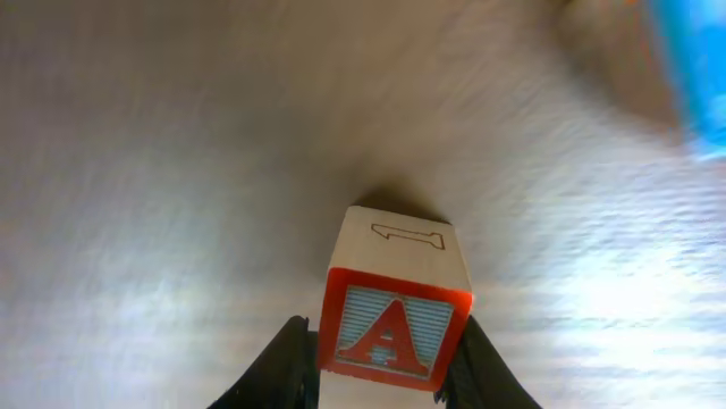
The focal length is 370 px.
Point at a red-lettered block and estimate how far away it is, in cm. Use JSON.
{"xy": [399, 299], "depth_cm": 7.3}
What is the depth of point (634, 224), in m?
0.094
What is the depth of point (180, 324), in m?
0.127
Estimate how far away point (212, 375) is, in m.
0.136
